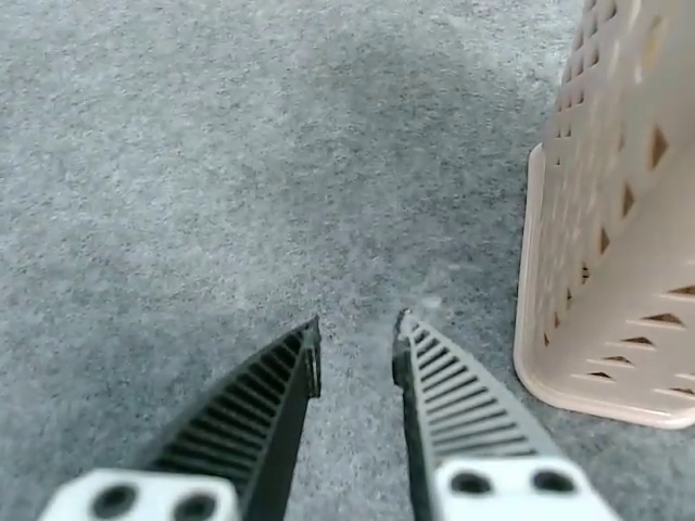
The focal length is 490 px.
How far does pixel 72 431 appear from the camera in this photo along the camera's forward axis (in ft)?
0.656

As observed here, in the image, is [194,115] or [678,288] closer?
[678,288]

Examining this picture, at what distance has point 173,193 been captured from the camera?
264mm

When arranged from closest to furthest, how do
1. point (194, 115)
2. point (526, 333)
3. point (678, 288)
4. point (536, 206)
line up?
point (678, 288), point (526, 333), point (536, 206), point (194, 115)

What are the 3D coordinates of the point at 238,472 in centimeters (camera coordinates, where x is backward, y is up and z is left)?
(-8.3, -3.6, 1.8)

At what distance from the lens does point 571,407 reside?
18.7 centimetres

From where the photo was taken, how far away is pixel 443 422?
8.3 centimetres

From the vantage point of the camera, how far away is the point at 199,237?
24.8 centimetres

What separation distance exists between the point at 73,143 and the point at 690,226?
1.006ft

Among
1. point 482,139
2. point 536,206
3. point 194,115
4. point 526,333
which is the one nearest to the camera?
point 526,333

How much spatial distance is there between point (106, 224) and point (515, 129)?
0.223 m

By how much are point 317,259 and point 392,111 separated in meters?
0.107

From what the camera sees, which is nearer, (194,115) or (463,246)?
(463,246)

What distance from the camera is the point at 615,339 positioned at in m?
0.140

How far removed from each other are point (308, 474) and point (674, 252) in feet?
0.467

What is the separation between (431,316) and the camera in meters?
0.214

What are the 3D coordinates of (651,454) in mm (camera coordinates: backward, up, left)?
(-178, -71, -111)

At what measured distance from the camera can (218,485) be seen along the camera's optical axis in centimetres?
7.6

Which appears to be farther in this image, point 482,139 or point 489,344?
point 482,139

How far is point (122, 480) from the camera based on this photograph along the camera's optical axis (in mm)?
77

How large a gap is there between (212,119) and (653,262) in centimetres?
25.1

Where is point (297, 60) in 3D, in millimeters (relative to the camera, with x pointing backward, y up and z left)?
(-315, 128, 31)

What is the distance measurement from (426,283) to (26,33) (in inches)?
13.82
